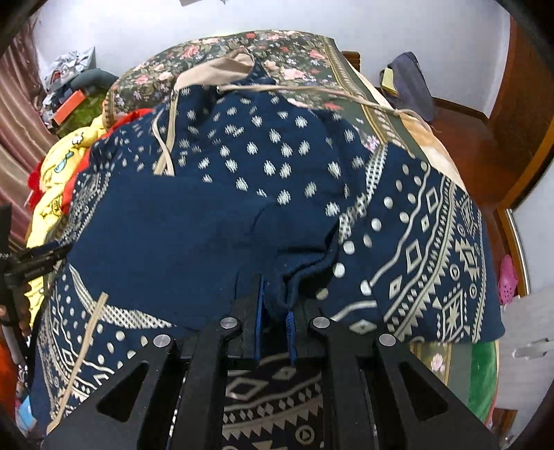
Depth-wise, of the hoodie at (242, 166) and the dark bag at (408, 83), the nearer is the hoodie.
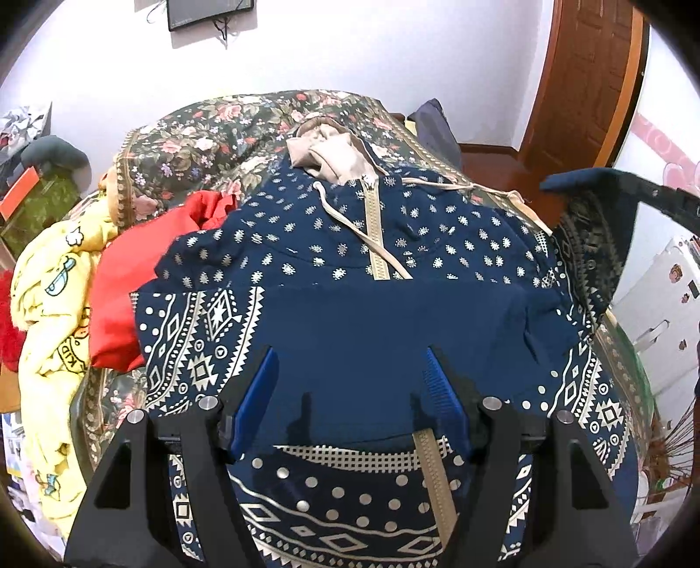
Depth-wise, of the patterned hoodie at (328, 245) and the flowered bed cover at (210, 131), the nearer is the patterned hoodie.
